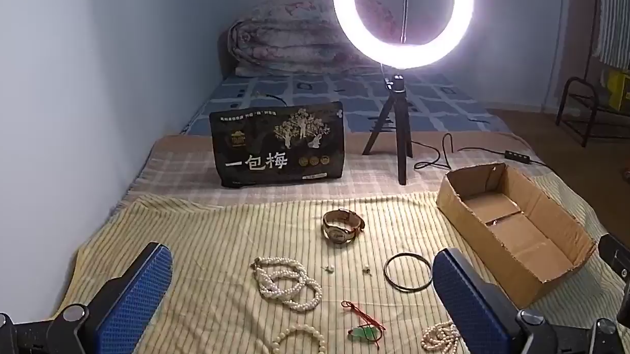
**Question:** What would you say the width of the black bag is? Roughly is fine.
**Answer:** I'd say 14 centimeters.

**Question:** I want the one farther from the camera, the cardboard box seen at (523, 235) or the black tripod seen at (395, 85).
**Answer:** The black tripod is deeper.

**Question:** How long is the black bag, as best you can tell? Roughly is fine.
**Answer:** I'd say 24 centimeters.

